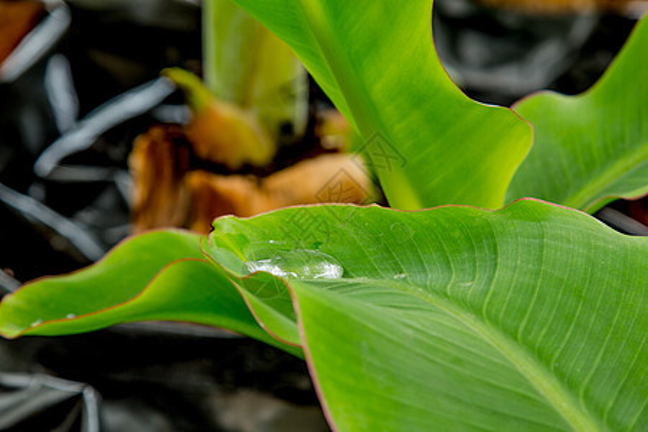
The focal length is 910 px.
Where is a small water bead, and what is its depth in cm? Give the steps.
Position in the image: (300, 265)
Edges: (246, 264), (343, 268)
Size in the image = √((343 - 246)² + (268 - 264)²) = 97 px
Physical size ≈ 2.4 cm
Depth = focal length × physical size / size in the image = 910 × 2.4 / 97 = 22.5 cm
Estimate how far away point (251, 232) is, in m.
0.228
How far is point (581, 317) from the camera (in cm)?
21.1
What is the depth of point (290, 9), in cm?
26.0
